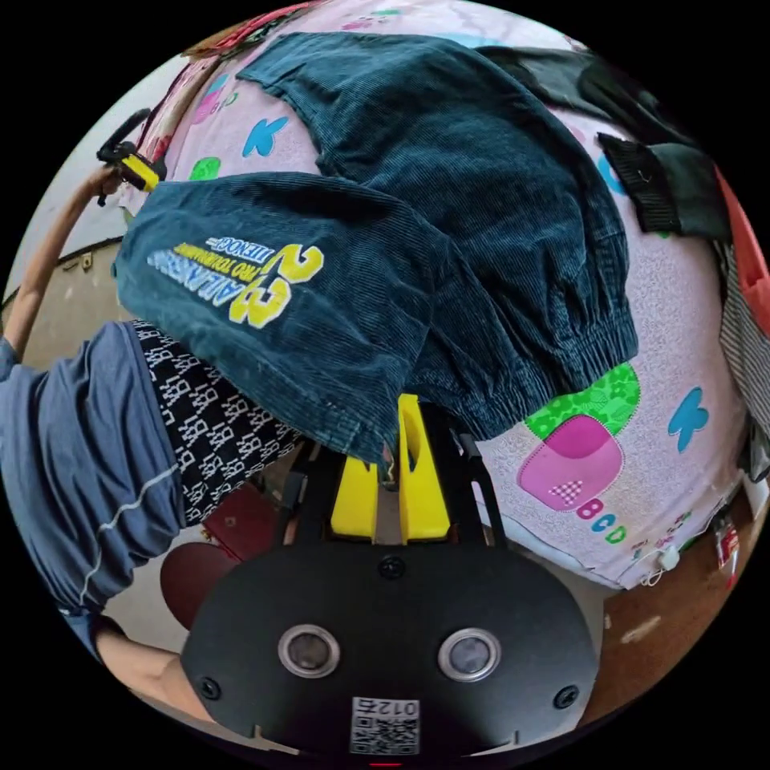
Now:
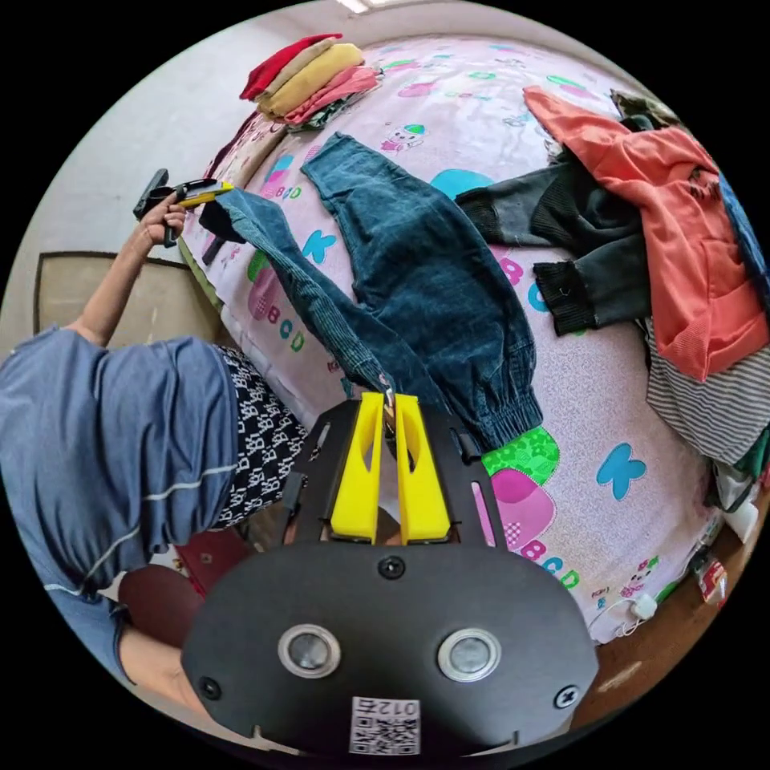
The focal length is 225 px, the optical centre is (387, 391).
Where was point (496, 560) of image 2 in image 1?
on the gripper
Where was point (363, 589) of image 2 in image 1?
on the gripper
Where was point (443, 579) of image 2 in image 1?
on the gripper
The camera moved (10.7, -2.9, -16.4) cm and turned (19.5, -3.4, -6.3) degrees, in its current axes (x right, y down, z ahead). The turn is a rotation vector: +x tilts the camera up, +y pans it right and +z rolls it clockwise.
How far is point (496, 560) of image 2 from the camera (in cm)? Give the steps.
Same point in image 1: it moves with the camera, so can't triangulate
Depth ≈ 4.4 cm
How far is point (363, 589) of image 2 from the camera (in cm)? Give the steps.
Same point in image 1: it moves with the camera, so can't triangulate
Depth ≈ 4.0 cm
